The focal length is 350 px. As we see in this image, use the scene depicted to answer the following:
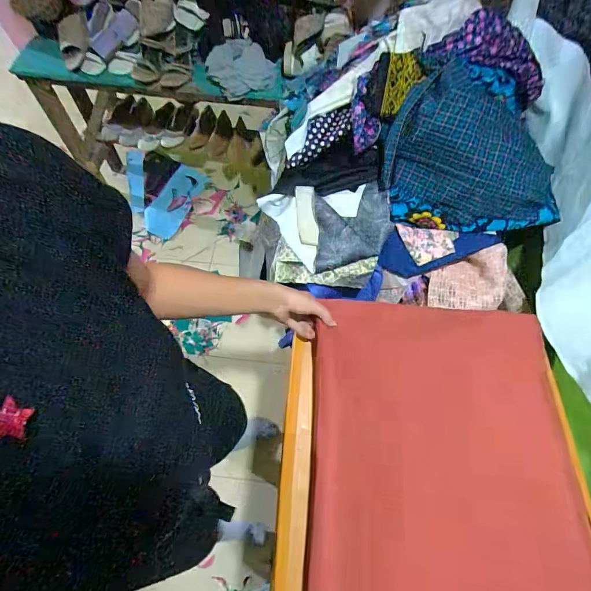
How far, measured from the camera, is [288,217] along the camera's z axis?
92.3 centimetres

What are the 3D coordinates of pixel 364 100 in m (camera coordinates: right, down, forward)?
(0.153, -0.436, 0.787)

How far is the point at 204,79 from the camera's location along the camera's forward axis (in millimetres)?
1107

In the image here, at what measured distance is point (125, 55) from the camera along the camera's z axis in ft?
3.653

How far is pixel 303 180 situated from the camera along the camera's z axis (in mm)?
882

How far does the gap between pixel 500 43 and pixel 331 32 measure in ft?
1.738

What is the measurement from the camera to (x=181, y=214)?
162.9cm

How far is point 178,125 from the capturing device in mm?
1549

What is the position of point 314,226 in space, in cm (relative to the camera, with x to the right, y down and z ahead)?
(4.6, -16.9, 86.0)

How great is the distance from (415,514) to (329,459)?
19.2 cm

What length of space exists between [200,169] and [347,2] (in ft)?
3.353

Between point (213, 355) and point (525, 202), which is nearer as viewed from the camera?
point (525, 202)

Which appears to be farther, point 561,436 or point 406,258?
point 406,258

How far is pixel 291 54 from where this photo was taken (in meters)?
1.099

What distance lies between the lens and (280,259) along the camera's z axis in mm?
896

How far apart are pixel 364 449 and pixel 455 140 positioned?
0.687 m

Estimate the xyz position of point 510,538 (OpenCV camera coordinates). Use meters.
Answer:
(0.381, 0.431, 0.624)

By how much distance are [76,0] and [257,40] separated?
54.9 centimetres

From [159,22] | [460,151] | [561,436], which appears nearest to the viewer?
[561,436]

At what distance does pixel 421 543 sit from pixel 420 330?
40.0 cm

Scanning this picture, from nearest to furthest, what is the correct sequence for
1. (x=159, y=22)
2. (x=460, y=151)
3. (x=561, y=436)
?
(x=561, y=436) < (x=460, y=151) < (x=159, y=22)

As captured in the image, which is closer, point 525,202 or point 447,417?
point 447,417

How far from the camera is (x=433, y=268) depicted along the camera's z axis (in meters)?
0.855
